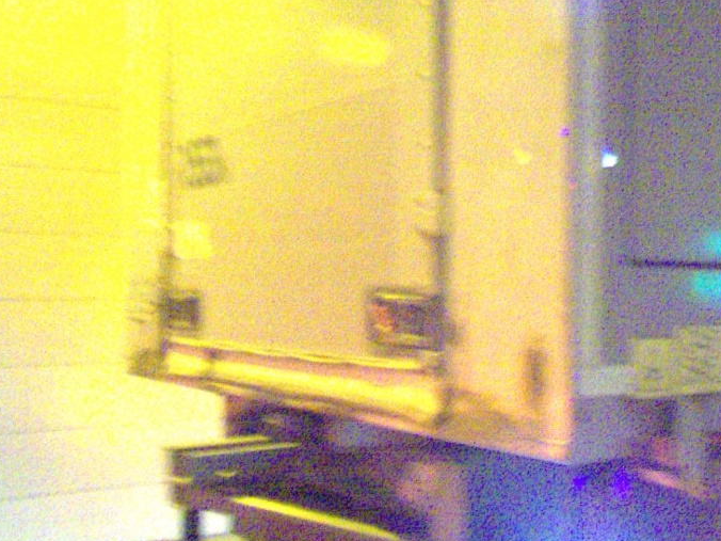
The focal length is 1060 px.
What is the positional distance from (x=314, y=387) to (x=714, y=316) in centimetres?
112

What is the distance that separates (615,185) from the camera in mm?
2094

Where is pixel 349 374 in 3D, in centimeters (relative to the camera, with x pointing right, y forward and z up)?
(-2, 263, -24)

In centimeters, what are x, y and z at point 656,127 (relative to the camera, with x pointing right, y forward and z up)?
(57, 198, 27)

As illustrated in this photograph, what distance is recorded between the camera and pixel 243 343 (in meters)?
3.16

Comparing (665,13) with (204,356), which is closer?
(665,13)

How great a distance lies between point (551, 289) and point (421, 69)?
0.62m

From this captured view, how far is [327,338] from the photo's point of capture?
2.69 m

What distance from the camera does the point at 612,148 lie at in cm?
195

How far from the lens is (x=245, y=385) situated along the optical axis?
10.3 feet

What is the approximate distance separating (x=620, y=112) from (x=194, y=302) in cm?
183

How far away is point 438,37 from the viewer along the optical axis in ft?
7.51

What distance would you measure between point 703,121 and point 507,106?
429mm

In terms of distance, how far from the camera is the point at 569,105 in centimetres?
190

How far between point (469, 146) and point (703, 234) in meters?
0.51

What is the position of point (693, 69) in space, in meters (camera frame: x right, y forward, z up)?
(0.63, 1.96, 0.37)

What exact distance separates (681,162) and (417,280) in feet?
2.13

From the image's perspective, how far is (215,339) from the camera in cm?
336

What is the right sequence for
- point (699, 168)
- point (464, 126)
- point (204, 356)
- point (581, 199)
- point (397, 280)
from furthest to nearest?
point (204, 356) > point (397, 280) > point (464, 126) > point (699, 168) > point (581, 199)

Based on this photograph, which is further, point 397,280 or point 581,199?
point 397,280

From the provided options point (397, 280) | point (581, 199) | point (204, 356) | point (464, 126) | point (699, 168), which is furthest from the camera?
point (204, 356)

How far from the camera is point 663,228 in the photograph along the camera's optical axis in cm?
199

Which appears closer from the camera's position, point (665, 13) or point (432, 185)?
point (665, 13)
